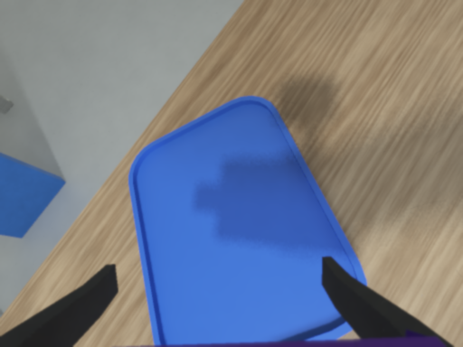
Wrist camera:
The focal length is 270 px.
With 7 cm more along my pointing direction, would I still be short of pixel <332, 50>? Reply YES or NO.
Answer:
YES
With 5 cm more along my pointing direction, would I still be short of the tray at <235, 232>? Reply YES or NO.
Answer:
YES
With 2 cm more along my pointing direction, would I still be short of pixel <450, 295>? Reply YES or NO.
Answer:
YES
